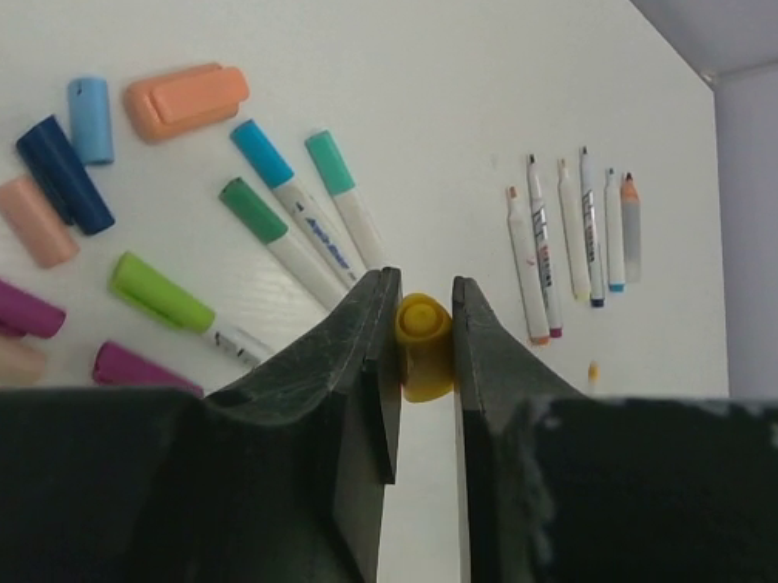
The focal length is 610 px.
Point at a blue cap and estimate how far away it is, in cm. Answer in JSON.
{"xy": [249, 136], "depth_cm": 26.0}
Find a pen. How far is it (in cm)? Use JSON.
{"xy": [541, 232], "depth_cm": 44.1}
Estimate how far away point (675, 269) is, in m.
0.656
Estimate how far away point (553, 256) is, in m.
0.462
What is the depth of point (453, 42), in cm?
39.1
